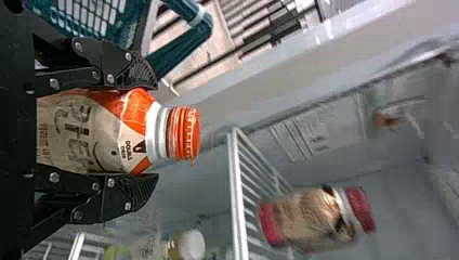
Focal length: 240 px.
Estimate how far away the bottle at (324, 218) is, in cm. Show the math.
True size ≈ 12.6 cm
Opposite edges: (263, 232), (369, 208)
Apparent size = sqrt((369 - 263)^2 + (232 - 208)^2) = 109 px
Depth = focal length * true size / apparent size = 240 * 12.6 / 109 = 27.7 cm
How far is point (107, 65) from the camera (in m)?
0.135
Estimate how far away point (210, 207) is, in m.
0.608
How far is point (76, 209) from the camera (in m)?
0.108
